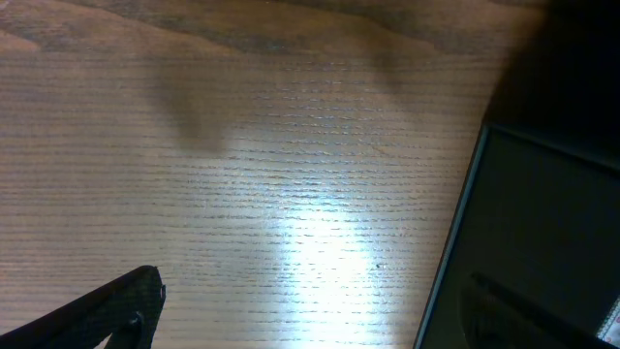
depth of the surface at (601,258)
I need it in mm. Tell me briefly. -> The depth of the surface at (601,258) is 88mm.
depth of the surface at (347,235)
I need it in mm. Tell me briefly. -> The depth of the surface at (347,235) is 163mm.
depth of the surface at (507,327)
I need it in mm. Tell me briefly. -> The depth of the surface at (507,327) is 73mm.
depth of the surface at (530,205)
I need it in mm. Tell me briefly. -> The depth of the surface at (530,205) is 115mm.
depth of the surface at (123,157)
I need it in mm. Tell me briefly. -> The depth of the surface at (123,157) is 142mm.
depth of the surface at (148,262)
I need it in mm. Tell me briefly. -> The depth of the surface at (148,262) is 163mm.
